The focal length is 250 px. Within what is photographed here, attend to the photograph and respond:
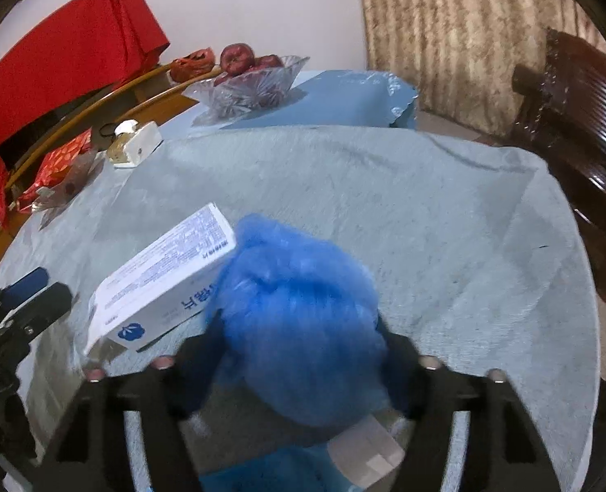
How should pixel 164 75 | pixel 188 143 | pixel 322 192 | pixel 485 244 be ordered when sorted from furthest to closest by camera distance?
1. pixel 164 75
2. pixel 188 143
3. pixel 322 192
4. pixel 485 244

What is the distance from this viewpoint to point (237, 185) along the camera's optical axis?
24.0 centimetres

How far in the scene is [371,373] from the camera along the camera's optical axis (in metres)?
0.09

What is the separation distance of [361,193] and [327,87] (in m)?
0.46

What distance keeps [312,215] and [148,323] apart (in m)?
0.14

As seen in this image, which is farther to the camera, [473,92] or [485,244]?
[473,92]

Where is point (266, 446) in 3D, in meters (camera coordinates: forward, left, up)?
(0.090, 0.017, -0.095)

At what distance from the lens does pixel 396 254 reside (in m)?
0.15

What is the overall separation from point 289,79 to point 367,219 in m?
0.38

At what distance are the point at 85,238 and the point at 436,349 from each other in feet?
1.31

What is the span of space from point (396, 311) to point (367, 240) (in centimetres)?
5.4

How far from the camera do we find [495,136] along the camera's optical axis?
1274 millimetres

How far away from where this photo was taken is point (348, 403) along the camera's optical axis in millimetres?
86

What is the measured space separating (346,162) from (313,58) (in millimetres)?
1887

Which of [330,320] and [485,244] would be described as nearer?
[330,320]

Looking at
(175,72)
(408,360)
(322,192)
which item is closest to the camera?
(408,360)

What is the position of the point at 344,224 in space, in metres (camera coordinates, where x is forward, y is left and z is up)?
(0.178, -0.029, 0.016)

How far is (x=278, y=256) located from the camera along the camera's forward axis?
0.10 m

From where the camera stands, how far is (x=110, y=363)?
0.414 ft

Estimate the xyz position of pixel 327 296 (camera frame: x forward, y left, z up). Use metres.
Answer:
(0.088, -0.009, -0.018)

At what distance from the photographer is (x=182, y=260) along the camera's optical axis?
13.0 centimetres

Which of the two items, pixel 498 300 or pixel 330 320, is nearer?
pixel 330 320

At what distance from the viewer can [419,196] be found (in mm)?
179
